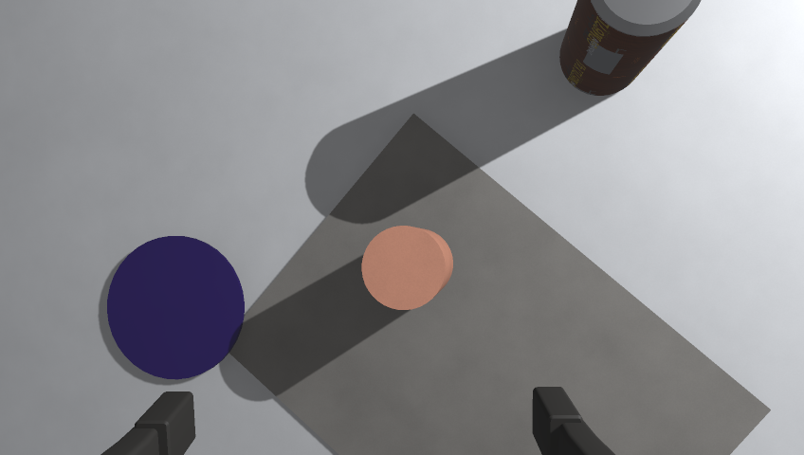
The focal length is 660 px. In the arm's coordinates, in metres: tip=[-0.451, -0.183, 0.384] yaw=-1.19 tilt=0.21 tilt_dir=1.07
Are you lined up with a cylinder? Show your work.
Cylinder: pixel (406, 266)
Going straight down, the gripper lands at: (444, 303)
Error right in the image ≈ -0.016 m
Error up in the image ≈ 0.027 m
Image right, in the arm's axes = (cos(yaw), sin(yaw)) = (cos(-1.19), sin(-1.19)) = (0.372, -0.928)
Image up, in the arm's axes = (-sin(yaw), cos(yaw)) = (0.928, 0.372)
Move = error right * image right + error up * image up = -0.016 * (0.372, -0.928) + 0.027 * (0.928, 0.372) = (0.019, 0.025) m
Target = tip + move = (-0.451, -0.183) + (0.019, 0.025) = (-0.432, -0.158) m
Distance to move = sqrt(0.019^2 + 0.025^2) = 0.031 m
Lined up (within 0.02 m)? 0.031 >= 0.02, so no
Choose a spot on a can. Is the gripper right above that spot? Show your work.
Can: pixel (617, 40)
Going straight down, the gripper lands at: (444, 303)
Error right in the image ≈ 0.093 m
Error up in the image ≈ 0.137 m
Image right, in the arm's axes = (cos(yaw), sin(yaw)) = (cos(-1.19), sin(-1.19)) = (0.372, -0.928)
Image up, in the arm's axes = (-sin(yaw), cos(yaw)) = (0.928, 0.372)
Move = error right * image right + error up * image up = 0.093 * (0.372, -0.928) + 0.137 * (0.928, 0.372) = (0.162, -0.035) m
Target = tip + move = (-0.451, -0.183) + (0.162, -0.035) = (-0.289, -0.218) m
Distance to move = sqrt(0.162^2 + (-0.035)^2) = 0.166 m
Lined up (within 0.02 m)? 0.166 >= 0.02, so no
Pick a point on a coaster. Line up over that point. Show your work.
Coaster: pixel (175, 307)
Going straight down, the gripper lands at: (444, 303)
Error right in the image ≈ -0.189 m
Error up in the image ≈ -0.003 m
Image right, in the arm's axes = (cos(yaw), sin(yaw)) = (cos(-1.19), sin(-1.19)) = (0.372, -0.928)
Image up, in the arm's axes = (-sin(yaw), cos(yaw)) = (0.928, 0.372)
Move = error right * image right + error up * image up = -0.189 * (0.372, -0.928) + (-0.003) * (0.928, 0.372) = (-0.073, 0.174) m
Target = tip + move = (-0.451, -0.183) + (-0.073, 0.174) = (-0.524, -0.009) m
Distance to move = sqrt((-0.073)^2 + 0.174^2) = 0.189 m
Lined up already (within 0.02 m)? 0.189 >= 0.02, so no
